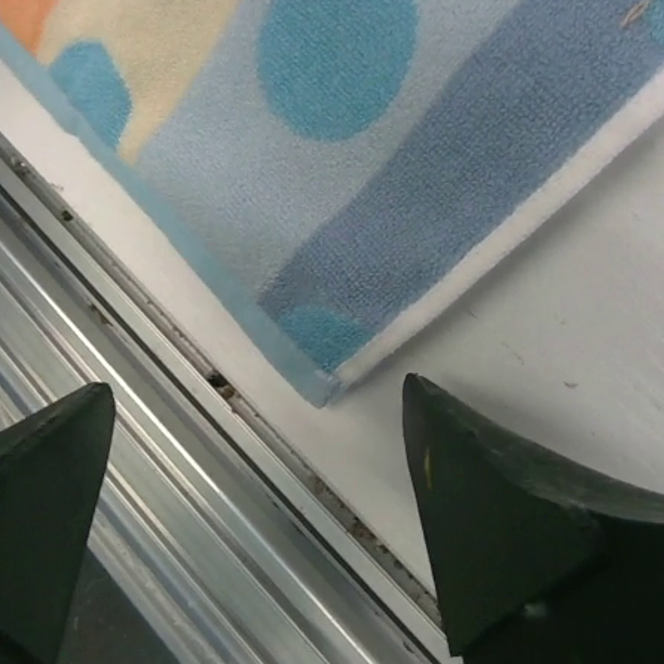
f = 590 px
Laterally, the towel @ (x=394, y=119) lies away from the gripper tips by 0.036 metres to the right.
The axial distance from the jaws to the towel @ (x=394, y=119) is 0.055 metres.
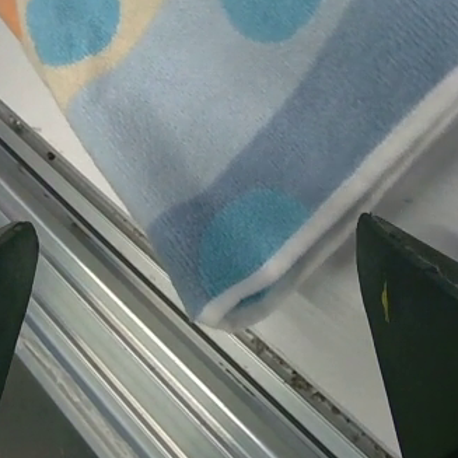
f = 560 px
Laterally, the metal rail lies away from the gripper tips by 0.085 metres to the left.
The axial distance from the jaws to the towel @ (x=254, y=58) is 0.068 metres.
